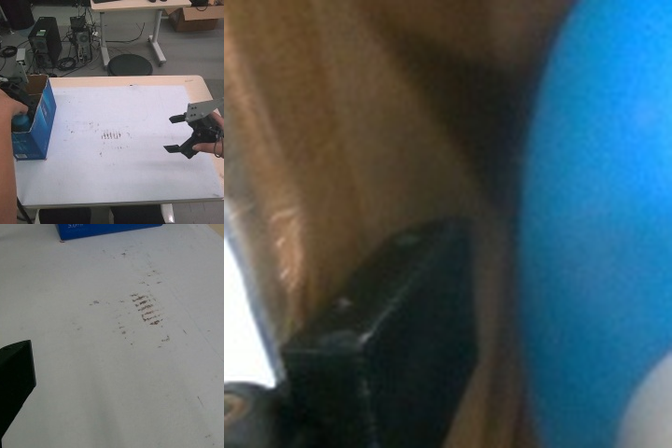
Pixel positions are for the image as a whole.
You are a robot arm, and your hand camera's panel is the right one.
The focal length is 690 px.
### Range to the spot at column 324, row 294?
I'd estimate 0.078 metres.

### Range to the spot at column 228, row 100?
I'd estimate 0.078 metres.

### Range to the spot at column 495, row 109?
I'd estimate 0.210 metres.

